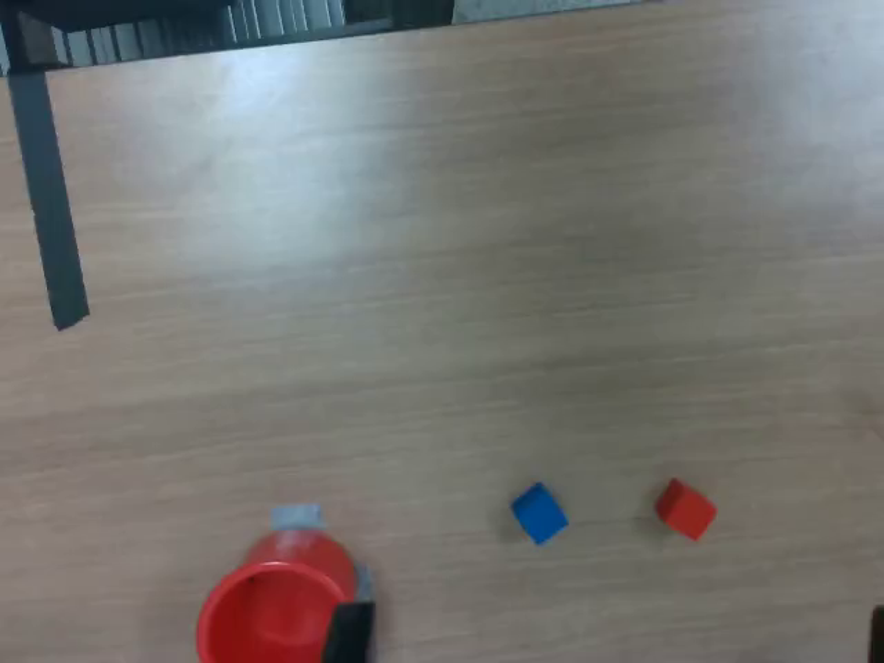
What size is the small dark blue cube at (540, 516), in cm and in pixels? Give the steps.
Physical size ≈ 3.2 cm
Edge pixels: (524, 493), (554, 534)
Size in pixels = sqrt((554 - 524)^2 + (534 - 493)^2) = 51 px
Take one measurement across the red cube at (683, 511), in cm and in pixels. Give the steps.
Physical size ≈ 2.8 cm
Edge pixels: (672, 528), (697, 492)
Size in pixels = sqrt((697 - 672)^2 + (528 - 492)^2) = 44 px
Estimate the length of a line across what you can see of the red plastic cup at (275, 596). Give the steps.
Physical size ≈ 8.4 cm
Edge pixels: (207, 596), (354, 596)
Size in pixels = 354 - 207 = 147 px
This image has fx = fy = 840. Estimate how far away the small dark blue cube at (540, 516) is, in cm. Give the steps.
Depth = focal length * physical size / size in pixels = 840 * 3.2 / 51 = 52.7 cm
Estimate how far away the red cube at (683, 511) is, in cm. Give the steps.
Depth = focal length * physical size / size in pixels = 840 * 2.8 / 44 = 53.5 cm
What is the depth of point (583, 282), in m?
0.543
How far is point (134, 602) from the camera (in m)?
0.569
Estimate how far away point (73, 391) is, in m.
0.547
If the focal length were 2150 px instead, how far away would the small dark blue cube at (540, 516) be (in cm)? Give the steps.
Depth = focal length * physical size / size in pixels = 2150 * 3.2 / 51 = 134.9 cm
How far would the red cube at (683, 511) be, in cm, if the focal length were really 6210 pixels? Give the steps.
Depth = focal length * physical size / size in pixels = 6210 * 2.8 / 44 = 395.2 cm
